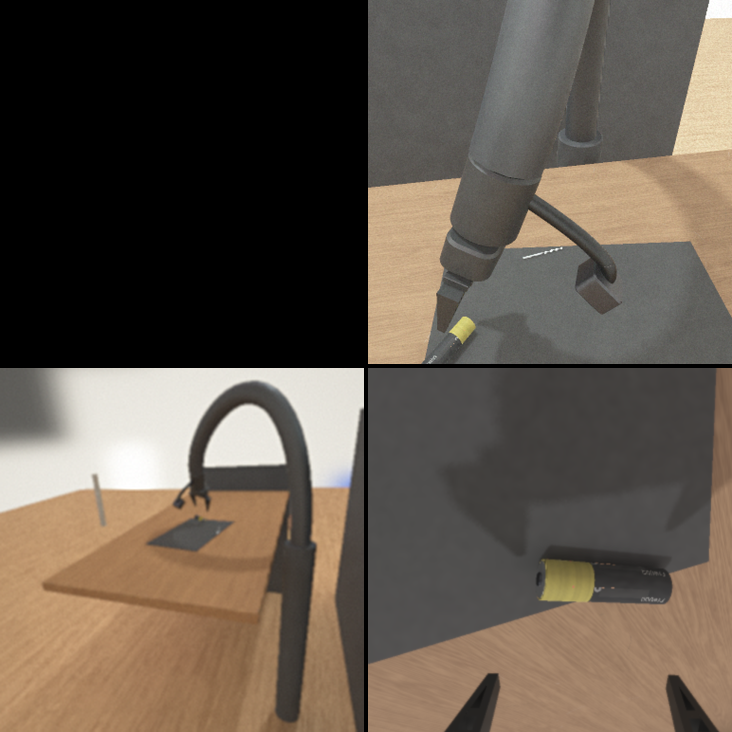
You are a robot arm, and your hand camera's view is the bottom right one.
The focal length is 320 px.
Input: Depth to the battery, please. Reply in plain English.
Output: From the lens, the battery is about 14.6 cm away.
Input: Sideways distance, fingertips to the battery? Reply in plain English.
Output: The lateral shift required before the jaws line up with the battery is 0.8 cm right.
